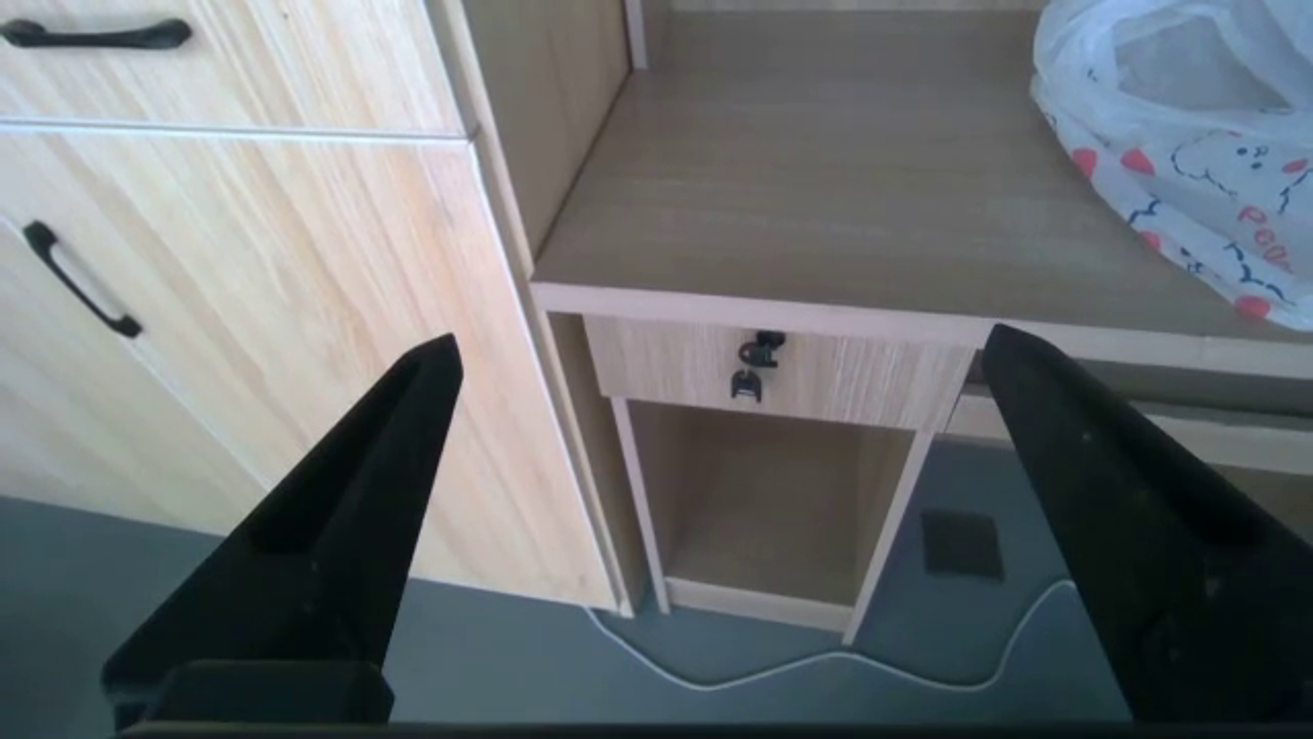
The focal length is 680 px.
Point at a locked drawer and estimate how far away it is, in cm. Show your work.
Pixel: (854, 380)
Edges: (594, 359), (958, 389)
Size in the image = √((958 − 594)² + (389 − 359)²) = 365 px
Real size ≈ 28.6 cm
Distance from the camera = focal length × real size / size in the image = 680 × 28.6 / 365 = 53.3 cm
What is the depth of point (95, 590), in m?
1.013
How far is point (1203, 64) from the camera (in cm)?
42.0
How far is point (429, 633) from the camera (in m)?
0.996
